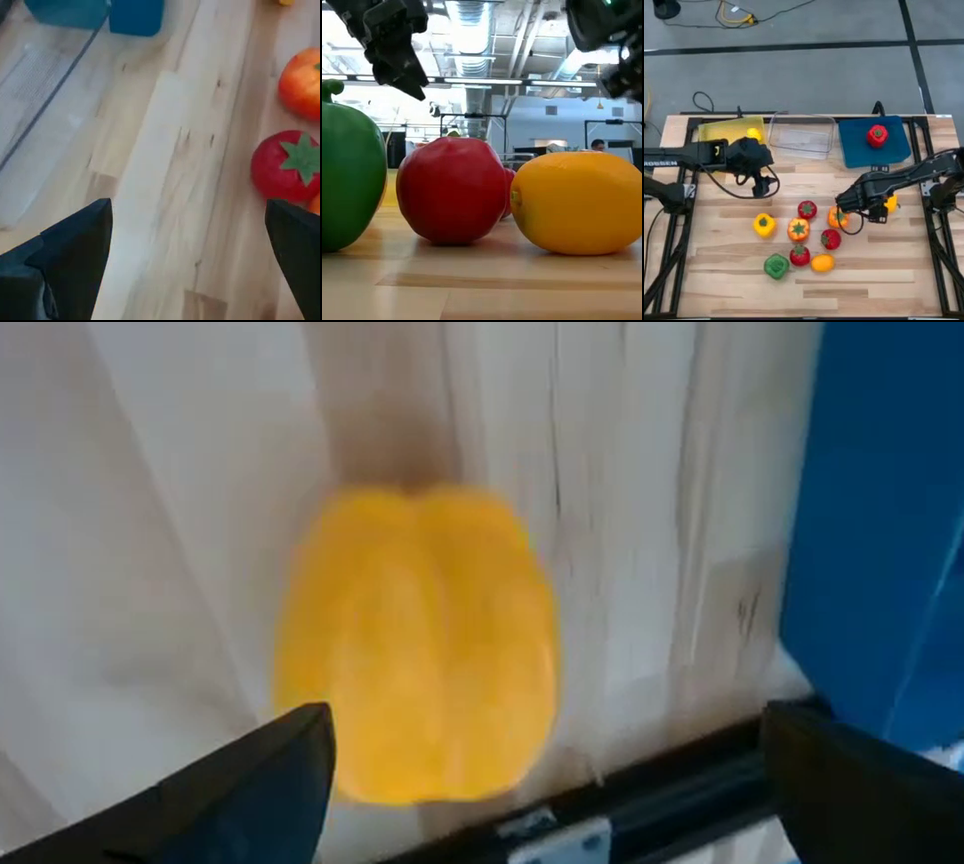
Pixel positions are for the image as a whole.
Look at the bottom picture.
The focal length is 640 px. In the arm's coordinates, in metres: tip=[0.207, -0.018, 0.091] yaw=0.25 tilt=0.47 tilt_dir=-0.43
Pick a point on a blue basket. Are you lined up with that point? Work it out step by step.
Blue basket: at (907, 521)
Where the gripper would land: (447, 571)
Gap right in the picture ≈ 0.144 m
Gap up in the picture ≈ -0.010 m (measured in the arm's xy plane; from this camera angle, the point appears above the landing spot)
Picture right, in the arm's axes = (cos(yaw), sin(yaw)) = (cos(0.25), sin(0.25)) = (0.969, 0.247)
Picture up, in the arm's axes = (-sin(yaw), cos(yaw)) = (-0.247, 0.969)
Move = gap right · picture right + gap up · picture up = 0.144 · (0.969, 0.247) + (-0.010) · (-0.247, 0.969) = (0.142, 0.026) m
New position = tip + move = (0.207, -0.018) + (0.142, 0.026) = (0.349, 0.008) m
Distance to move = √(0.142² + 0.026²) = 0.144 m
Lined up (within 0.02 m)? 0.144 ≥ 0.02, so no
